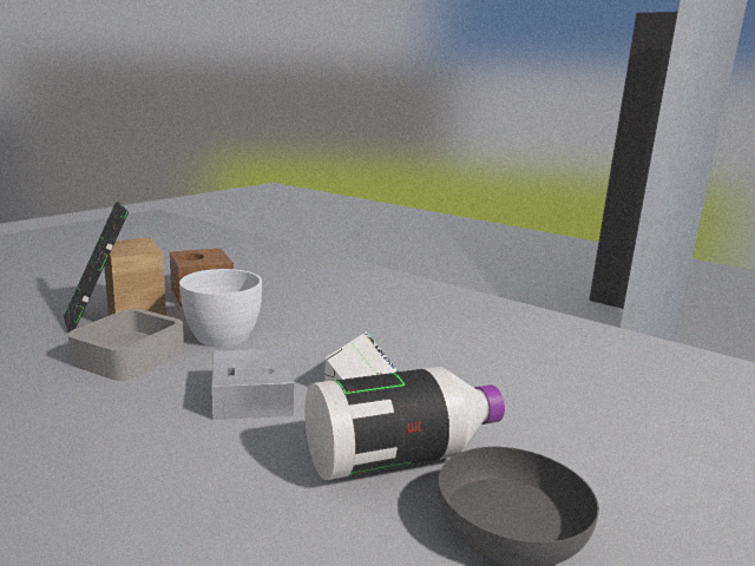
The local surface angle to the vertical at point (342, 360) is 49°.
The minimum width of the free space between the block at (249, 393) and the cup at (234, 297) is 2.6 inches.
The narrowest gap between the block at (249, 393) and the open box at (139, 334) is 2.7 inches.
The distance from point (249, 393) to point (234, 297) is 5.6 inches.
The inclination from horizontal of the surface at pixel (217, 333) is 70°.
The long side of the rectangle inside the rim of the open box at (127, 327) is 3.1 inches.
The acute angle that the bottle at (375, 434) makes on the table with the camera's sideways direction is 23°.
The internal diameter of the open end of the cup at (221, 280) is 3.3 inches.
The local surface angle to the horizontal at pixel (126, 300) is 90°.
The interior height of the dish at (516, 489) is 0.9 inches.
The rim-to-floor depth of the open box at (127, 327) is 0.9 inches.
